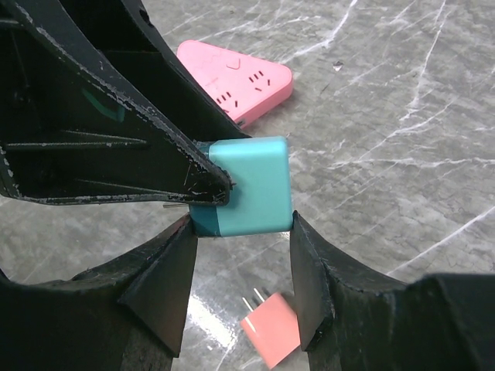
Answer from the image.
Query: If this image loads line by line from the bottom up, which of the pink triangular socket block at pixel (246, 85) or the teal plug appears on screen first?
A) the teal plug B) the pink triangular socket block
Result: A)
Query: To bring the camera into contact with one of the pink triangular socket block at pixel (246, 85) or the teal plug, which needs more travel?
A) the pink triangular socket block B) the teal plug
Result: A)
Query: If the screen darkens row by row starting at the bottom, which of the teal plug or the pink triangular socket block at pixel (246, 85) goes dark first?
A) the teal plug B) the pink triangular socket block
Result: A)
